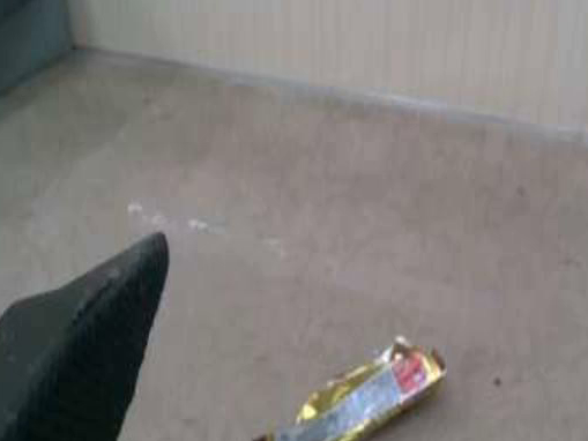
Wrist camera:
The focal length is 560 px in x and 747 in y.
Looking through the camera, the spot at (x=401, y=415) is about 52 centimeters away.
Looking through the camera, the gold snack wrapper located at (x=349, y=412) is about 49 centimeters away.
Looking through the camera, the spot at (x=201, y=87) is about 114 centimeters away.
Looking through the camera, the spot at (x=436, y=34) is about 100 centimeters away.
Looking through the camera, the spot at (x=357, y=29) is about 105 centimeters away.
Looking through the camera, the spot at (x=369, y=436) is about 51 centimeters away.
